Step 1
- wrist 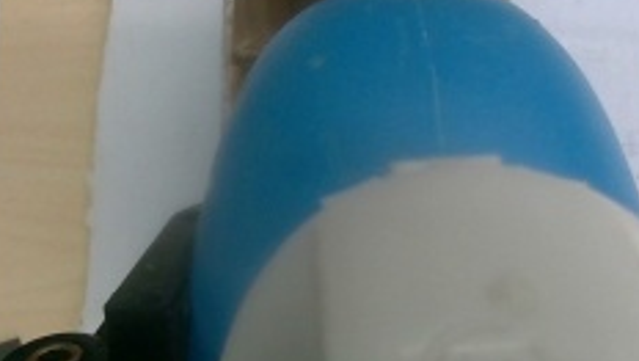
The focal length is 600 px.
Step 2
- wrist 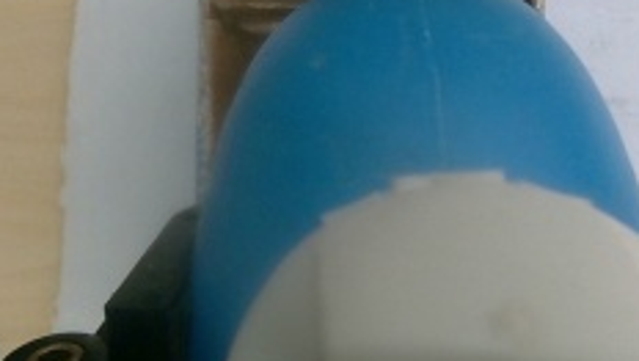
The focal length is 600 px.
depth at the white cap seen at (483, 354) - 5.9 centimeters
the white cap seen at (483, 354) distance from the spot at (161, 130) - 32.6 centimeters
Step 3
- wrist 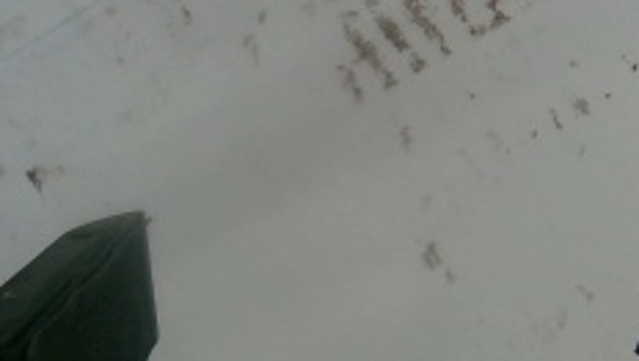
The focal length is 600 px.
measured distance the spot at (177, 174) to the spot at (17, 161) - 5.7 centimeters
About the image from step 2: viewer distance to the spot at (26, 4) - 38.2 centimeters
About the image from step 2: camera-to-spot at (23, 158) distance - 37.5 centimeters
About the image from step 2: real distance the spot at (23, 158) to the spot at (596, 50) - 35.2 centimeters
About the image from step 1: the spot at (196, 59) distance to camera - 40.6 centimeters
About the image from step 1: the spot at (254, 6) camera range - 26.1 centimeters
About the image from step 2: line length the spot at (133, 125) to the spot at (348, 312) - 32.5 centimeters
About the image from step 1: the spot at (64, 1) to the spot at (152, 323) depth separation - 34.2 centimeters
